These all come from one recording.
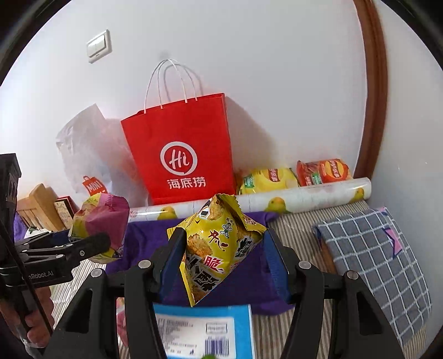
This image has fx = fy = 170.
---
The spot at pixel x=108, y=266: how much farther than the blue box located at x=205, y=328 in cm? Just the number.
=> 10.3
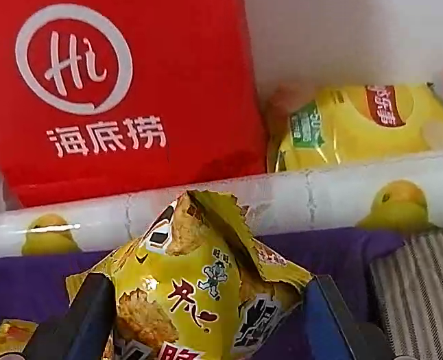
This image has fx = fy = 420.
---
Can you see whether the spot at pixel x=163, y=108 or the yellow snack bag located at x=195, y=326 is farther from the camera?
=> spot at pixel x=163, y=108
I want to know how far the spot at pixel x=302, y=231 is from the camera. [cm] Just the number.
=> 27.2
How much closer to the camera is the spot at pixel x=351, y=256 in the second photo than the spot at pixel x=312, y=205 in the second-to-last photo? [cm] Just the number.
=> 11.5
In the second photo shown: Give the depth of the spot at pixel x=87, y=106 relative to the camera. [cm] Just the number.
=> 28.2
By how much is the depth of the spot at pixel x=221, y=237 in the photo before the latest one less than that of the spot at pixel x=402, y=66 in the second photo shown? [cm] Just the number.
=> 27.6
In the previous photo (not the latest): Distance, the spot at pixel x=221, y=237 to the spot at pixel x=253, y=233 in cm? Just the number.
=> 2.3
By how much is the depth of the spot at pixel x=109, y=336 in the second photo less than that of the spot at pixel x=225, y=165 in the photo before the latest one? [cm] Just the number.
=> 26.9
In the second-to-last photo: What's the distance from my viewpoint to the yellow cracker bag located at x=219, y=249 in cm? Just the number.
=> 10.0
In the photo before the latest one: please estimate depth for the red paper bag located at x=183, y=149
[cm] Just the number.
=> 34.3
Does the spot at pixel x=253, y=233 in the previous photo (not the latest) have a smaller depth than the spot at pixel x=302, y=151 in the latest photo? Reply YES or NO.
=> YES
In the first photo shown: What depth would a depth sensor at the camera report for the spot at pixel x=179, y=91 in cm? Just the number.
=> 36.8
